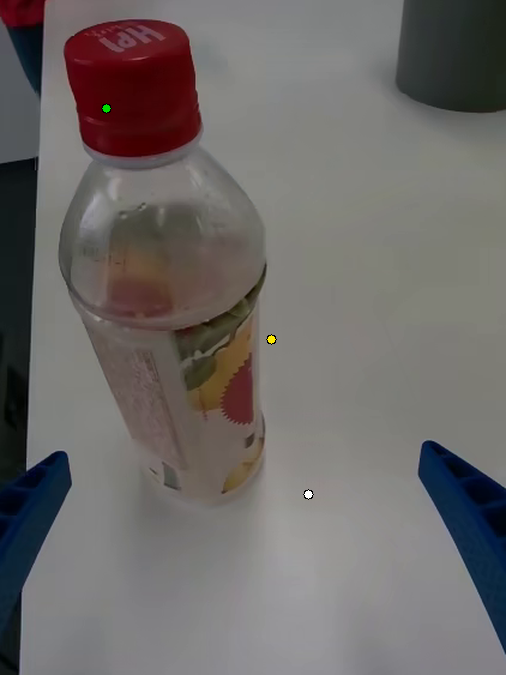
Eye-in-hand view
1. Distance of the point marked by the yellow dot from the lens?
approximately 310 millimeters
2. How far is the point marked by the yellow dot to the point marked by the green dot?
approximately 218 millimeters
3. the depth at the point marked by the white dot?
approximately 242 millimeters
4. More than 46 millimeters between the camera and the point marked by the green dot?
yep
